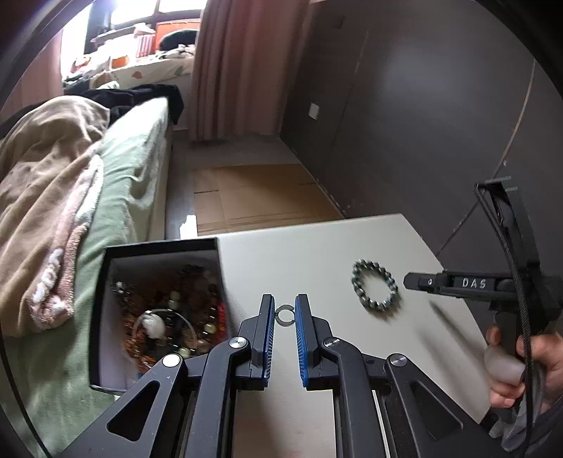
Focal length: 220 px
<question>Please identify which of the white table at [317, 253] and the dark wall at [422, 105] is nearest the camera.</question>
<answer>the white table</answer>
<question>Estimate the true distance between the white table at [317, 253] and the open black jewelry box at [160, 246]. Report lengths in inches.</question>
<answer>approximately 6.9 in</answer>
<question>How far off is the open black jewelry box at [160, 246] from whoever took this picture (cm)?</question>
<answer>approximately 15.9 cm</answer>
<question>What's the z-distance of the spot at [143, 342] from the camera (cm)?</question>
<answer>approximately 12.6 cm</answer>
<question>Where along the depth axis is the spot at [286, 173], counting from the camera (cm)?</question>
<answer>approximately 124.0 cm</answer>
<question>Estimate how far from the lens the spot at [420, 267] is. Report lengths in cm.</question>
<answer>approximately 27.4 cm</answer>
